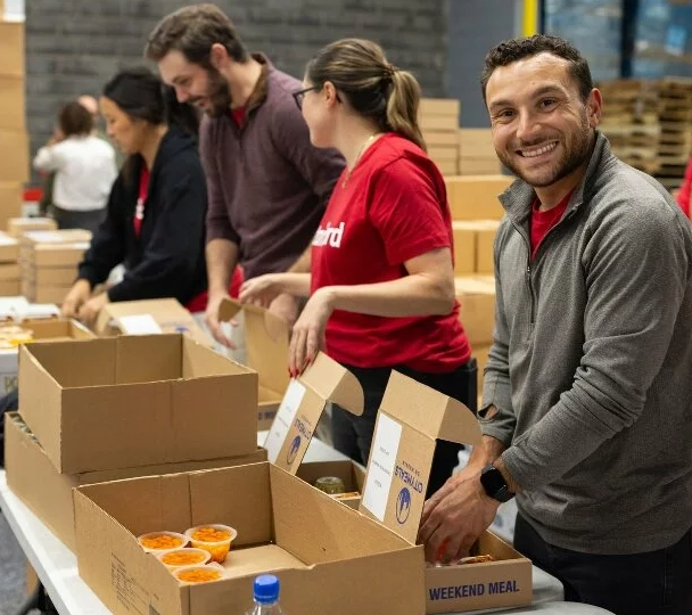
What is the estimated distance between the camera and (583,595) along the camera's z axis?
1.74 meters

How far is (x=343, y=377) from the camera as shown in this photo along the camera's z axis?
1886mm

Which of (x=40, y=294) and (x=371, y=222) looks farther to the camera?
(x=40, y=294)

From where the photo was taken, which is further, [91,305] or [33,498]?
[91,305]

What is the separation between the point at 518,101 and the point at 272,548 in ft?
2.81

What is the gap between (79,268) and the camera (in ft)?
12.5

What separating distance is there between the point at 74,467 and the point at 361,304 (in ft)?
2.08

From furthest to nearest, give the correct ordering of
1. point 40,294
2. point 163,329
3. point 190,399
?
point 40,294, point 163,329, point 190,399

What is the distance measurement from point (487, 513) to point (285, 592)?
45cm

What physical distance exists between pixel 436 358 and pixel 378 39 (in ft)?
26.2

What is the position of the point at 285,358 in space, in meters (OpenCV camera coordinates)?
(-0.16, 0.13, 2.81)

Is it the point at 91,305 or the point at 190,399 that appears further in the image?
the point at 91,305

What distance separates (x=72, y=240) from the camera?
14.8ft

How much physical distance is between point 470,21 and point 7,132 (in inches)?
232

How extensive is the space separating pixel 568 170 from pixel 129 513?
2.93 ft

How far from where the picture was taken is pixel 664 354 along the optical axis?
1574 mm

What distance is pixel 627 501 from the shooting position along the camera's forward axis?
5.55 ft

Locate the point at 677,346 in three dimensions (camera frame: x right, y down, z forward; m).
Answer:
(0.51, 0.06, 1.65)

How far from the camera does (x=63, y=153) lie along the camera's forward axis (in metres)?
7.14

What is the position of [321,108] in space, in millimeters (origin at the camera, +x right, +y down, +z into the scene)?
(-53, -433, 2338)

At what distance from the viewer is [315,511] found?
1.71m

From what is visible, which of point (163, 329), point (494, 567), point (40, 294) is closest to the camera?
point (494, 567)

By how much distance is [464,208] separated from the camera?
4402 mm
